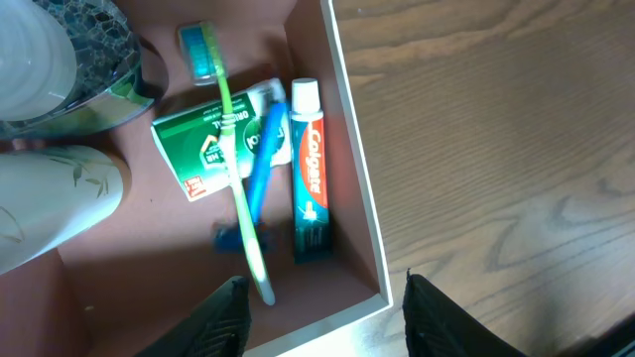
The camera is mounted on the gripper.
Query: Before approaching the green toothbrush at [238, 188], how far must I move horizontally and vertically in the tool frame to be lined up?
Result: left by 5.2 centimeters, then down by 2.4 centimeters
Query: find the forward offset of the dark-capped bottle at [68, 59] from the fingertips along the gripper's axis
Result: 4.6 centimeters
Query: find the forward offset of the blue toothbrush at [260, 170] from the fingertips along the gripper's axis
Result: 12.6 centimeters
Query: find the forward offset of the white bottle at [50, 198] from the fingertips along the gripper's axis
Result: 4.1 centimeters
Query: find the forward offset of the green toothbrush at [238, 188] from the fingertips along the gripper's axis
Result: 11.2 centimeters
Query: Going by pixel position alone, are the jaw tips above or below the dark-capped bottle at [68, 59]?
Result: below
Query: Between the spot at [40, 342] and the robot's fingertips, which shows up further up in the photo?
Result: the robot's fingertips
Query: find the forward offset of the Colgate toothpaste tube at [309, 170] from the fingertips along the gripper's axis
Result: 13.0 centimeters
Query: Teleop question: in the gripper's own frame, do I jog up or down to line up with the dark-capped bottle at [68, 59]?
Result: up
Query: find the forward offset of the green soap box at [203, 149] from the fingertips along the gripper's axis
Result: 12.2 centimeters
